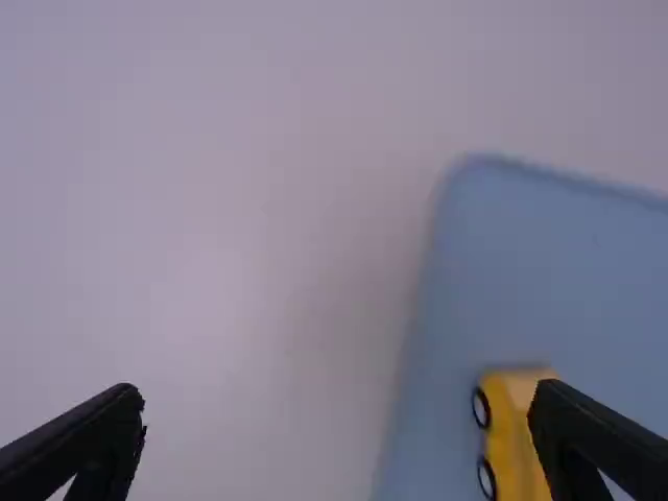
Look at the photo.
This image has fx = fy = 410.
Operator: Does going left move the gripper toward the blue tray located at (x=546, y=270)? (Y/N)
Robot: N
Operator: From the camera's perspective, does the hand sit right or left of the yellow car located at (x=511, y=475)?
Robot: left
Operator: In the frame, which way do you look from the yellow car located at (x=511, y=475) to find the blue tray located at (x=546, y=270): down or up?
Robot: up
